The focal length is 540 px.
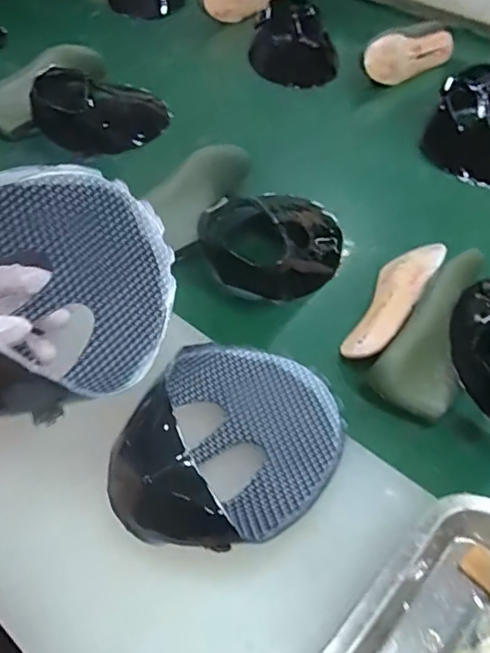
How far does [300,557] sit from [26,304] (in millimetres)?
238

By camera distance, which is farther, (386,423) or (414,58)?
(414,58)

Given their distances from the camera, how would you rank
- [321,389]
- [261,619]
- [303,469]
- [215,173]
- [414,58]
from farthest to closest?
[414,58]
[215,173]
[321,389]
[303,469]
[261,619]

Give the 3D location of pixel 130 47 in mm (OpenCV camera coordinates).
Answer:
(-195, -472, 931)

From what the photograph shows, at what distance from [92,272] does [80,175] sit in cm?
6.3

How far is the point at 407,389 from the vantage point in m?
0.450

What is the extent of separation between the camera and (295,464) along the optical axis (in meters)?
0.368

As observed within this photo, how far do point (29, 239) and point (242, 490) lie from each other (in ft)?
0.686

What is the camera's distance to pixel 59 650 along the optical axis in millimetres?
304

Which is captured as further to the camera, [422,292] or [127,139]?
[127,139]

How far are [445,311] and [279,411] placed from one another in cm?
18.2

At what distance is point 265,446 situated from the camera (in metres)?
0.381

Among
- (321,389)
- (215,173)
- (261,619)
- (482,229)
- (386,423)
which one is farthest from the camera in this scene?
(482,229)

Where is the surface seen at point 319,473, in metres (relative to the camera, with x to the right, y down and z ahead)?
(0.050, 0.099, 0.362)

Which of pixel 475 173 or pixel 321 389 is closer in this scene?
pixel 321 389

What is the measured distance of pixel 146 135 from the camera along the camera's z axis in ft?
2.360

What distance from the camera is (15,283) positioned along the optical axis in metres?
0.336

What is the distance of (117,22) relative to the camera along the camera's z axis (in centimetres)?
95.8

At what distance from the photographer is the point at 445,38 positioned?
862 mm

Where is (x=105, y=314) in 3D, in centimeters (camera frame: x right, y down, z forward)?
(-9.5, -0.8, 36.4)

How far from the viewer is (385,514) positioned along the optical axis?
0.357m

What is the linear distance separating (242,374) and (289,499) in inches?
4.48
